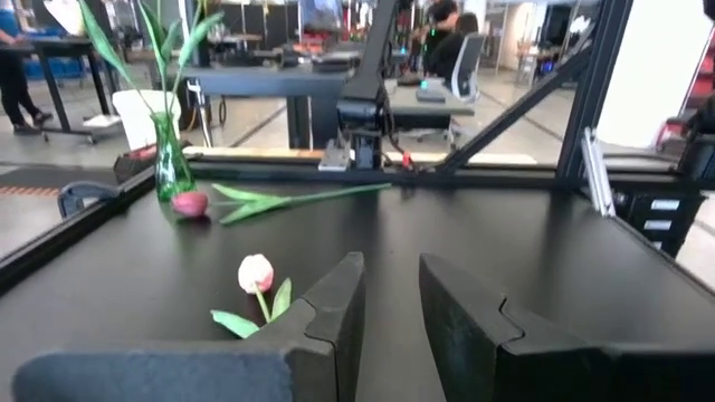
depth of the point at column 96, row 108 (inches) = 159.3
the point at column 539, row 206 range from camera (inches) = 22.1
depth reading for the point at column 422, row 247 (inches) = 17.6
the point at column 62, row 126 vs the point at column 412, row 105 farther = point at column 62, row 126
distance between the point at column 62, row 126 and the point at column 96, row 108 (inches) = 26.1
